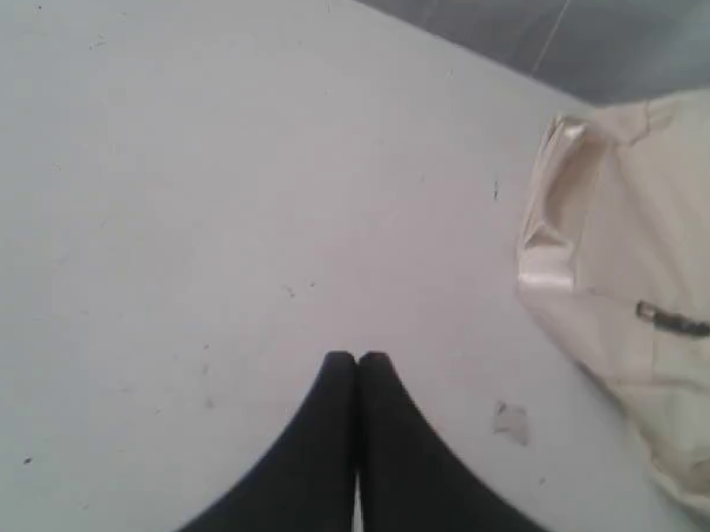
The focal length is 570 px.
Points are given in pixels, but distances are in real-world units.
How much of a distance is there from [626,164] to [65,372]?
0.406 m

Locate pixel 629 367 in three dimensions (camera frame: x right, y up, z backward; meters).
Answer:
(0.166, -0.061, -0.358)

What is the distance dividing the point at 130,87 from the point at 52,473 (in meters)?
0.261

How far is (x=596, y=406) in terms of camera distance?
1.081 feet

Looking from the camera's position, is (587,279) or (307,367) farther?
(587,279)

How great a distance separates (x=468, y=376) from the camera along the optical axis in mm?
309

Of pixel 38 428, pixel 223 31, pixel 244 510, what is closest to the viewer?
pixel 244 510

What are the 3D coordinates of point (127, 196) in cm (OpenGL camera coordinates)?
(-12.2, 3.8, -30.9)

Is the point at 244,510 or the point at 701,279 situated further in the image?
the point at 701,279

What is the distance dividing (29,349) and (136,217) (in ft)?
0.300

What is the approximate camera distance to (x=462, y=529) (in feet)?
0.207

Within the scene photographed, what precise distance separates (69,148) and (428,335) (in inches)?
8.82

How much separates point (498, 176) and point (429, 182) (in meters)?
0.076

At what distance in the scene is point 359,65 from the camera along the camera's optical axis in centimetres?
52.8

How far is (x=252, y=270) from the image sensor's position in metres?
0.305

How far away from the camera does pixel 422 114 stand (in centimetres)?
50.2

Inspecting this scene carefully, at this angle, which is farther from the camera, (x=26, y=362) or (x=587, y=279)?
(x=587, y=279)

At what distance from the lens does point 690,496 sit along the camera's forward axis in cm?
30.7

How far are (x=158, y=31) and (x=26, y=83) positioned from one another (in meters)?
0.130

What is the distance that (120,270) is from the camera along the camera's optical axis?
0.275 meters

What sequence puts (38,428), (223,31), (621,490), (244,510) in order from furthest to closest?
(223,31)
(621,490)
(38,428)
(244,510)

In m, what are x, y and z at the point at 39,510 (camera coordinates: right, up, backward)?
(-0.105, -0.081, -0.197)

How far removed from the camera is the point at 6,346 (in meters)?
0.231
